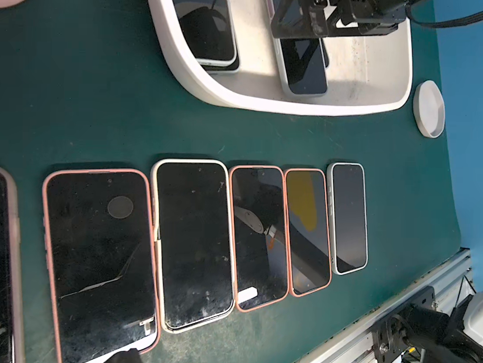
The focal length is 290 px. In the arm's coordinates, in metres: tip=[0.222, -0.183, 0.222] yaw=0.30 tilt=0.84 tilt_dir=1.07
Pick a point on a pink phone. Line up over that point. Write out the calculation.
Pink phone: pixel (307, 220)
Going straight down, the gripper lands at: (135, 258)
Error right in the image ≈ 0.203 m
Error up in the image ≈ 0.024 m
Image right, in the arm's axes = (cos(yaw), sin(yaw)) = (cos(0.30), sin(0.30)) = (0.955, 0.296)
Image up, in the arm's axes = (-sin(yaw), cos(yaw)) = (-0.296, 0.955)
Move = error right · image right + error up · image up = 0.203 · (0.955, 0.296) + 0.024 · (-0.296, 0.955) = (0.187, 0.083) m
Target = tip + move = (0.222, -0.183) + (0.187, 0.083) = (0.409, -0.100) m
Distance to move = √(0.187² + 0.083²) = 0.205 m
Lined up already (within 0.02 m)? 0.205 ≥ 0.02, so no
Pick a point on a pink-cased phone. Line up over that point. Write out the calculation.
Pink-cased phone: pixel (106, 170)
Going straight down, the gripper lands at: (135, 258)
Error right in the image ≈ -0.025 m
Error up in the image ≈ 0.069 m
Image right, in the arm's axes = (cos(yaw), sin(yaw)) = (cos(0.30), sin(0.30)) = (0.955, 0.296)
Image up, in the arm's axes = (-sin(yaw), cos(yaw)) = (-0.296, 0.955)
Move = error right · image right + error up · image up = -0.025 · (0.955, 0.296) + 0.069 · (-0.296, 0.955) = (-0.044, 0.058) m
Target = tip + move = (0.222, -0.183) + (-0.044, 0.058) = (0.178, -0.125) m
Distance to move = √((-0.044)² + 0.058²) = 0.073 m
Lined up already (within 0.02 m)? 0.073 ≥ 0.02, so no
